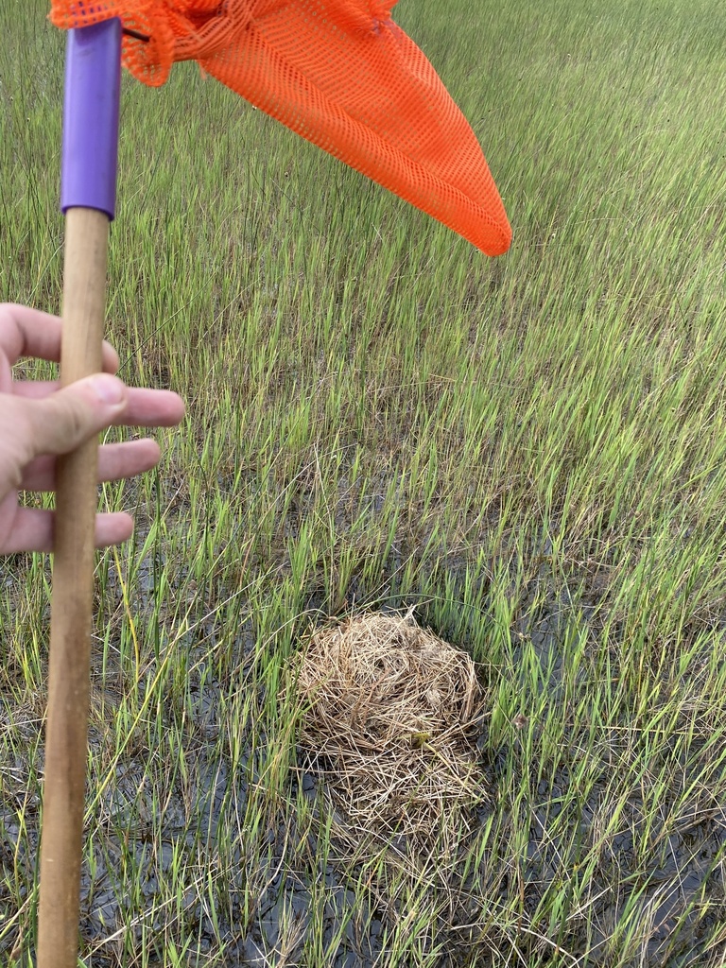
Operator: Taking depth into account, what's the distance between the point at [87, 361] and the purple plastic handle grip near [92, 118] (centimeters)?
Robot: The distance of the point at [87, 361] from the purple plastic handle grip near [92, 118] is about 12.4 centimeters.
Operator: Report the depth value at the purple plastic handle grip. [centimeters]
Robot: The purple plastic handle grip appears at a camera distance of 44.7 centimeters.
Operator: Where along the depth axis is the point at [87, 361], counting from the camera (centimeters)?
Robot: From where the picture was taken, the point at [87, 361] is about 45.6 centimeters away.
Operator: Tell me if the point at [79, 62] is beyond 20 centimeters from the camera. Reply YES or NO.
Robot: YES
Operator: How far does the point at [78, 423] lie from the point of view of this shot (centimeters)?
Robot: Judging by eye, the point at [78, 423] is 45.0 centimeters from the camera.
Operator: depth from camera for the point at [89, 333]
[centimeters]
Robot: The point at [89, 333] lies at roughly 45.2 centimeters from the camera.
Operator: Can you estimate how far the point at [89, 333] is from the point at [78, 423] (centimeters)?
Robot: As the crow flies, the point at [78, 423] to the point at [89, 333] is 4.7 centimeters.
